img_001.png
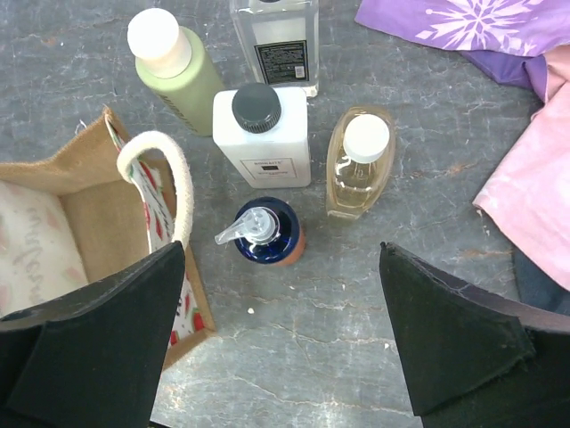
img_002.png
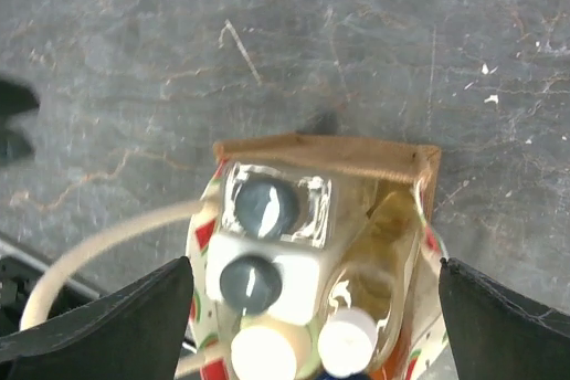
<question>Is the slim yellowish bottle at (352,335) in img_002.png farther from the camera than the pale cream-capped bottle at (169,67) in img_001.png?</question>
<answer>no</answer>
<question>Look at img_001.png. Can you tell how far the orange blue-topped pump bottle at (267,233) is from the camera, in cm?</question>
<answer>25.6 centimeters</answer>
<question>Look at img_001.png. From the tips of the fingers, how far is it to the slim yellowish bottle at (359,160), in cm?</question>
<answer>12.8 centimeters</answer>
